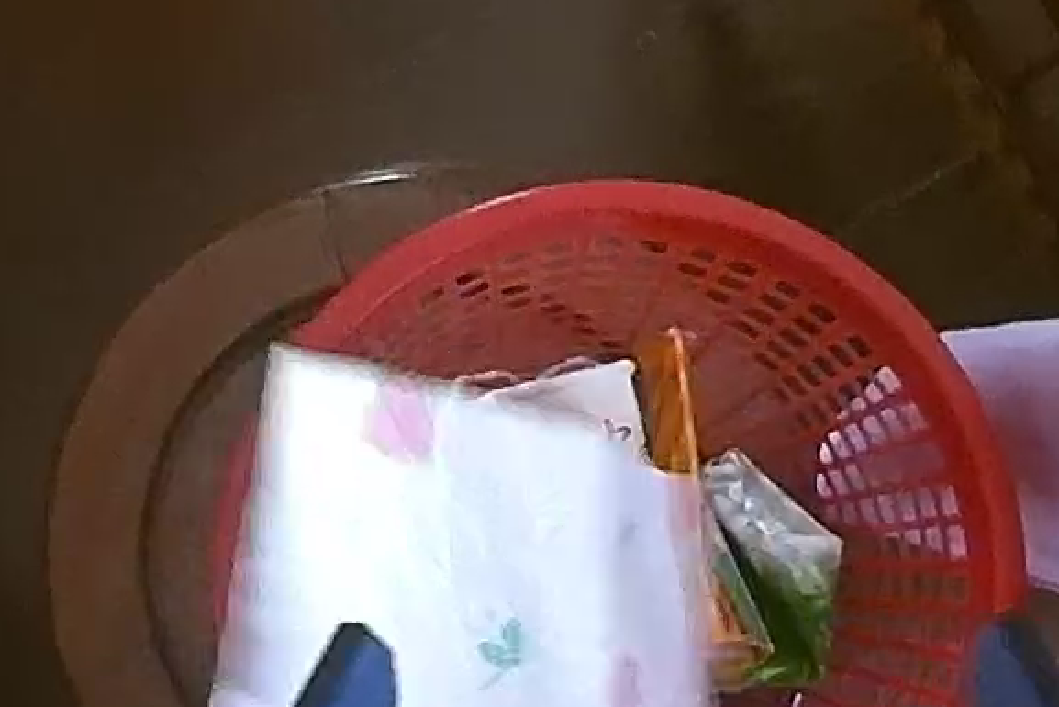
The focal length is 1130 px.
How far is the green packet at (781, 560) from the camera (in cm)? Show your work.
Real size ≈ 7.1 cm
Opposite edges: (766, 476), (804, 684)
Size in pixels = √((804 - 766)² + (684 - 476)²) = 211 px
Depth = focal length × real size / size in pixels = 1130 × 7.1 / 211 = 38.0 cm
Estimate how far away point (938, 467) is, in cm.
31.0
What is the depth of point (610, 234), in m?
0.301
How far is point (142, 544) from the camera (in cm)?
42.0
